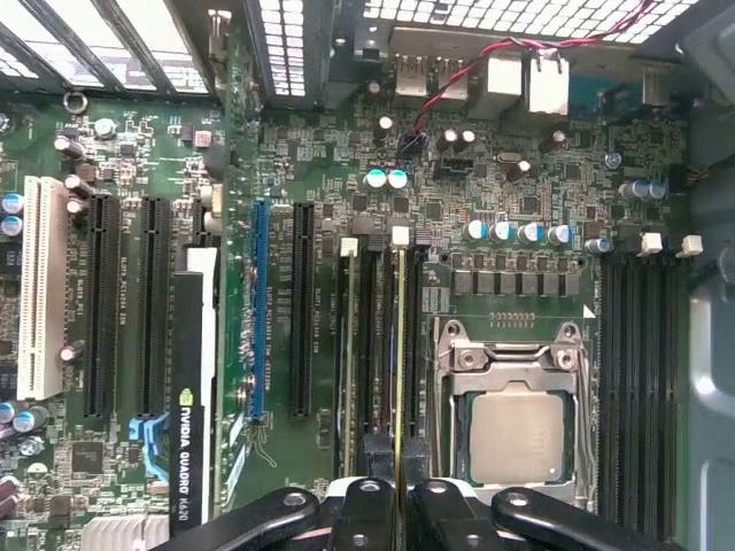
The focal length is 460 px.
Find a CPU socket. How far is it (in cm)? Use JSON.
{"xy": [518, 429], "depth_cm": 20.1}
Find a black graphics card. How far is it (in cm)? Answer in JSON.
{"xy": [190, 401], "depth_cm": 12.5}
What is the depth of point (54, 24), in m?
0.140
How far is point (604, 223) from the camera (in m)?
0.216
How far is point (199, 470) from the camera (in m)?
0.125
